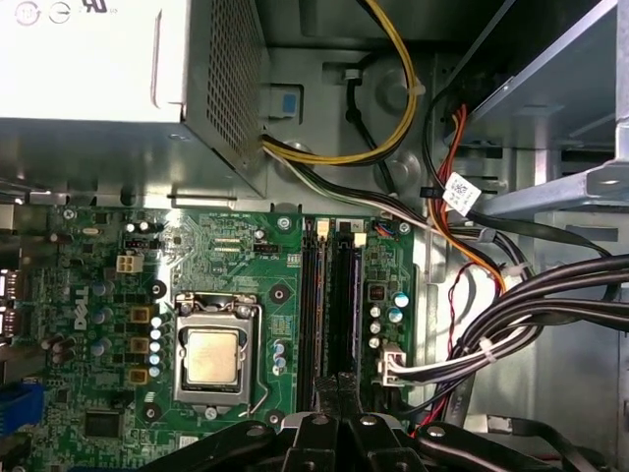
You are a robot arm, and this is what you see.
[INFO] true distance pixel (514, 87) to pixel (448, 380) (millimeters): 129
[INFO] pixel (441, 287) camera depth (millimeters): 248
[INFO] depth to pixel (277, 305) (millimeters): 235
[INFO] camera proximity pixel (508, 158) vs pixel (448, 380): pixel (448, 380)
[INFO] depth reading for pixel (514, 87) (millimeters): 157
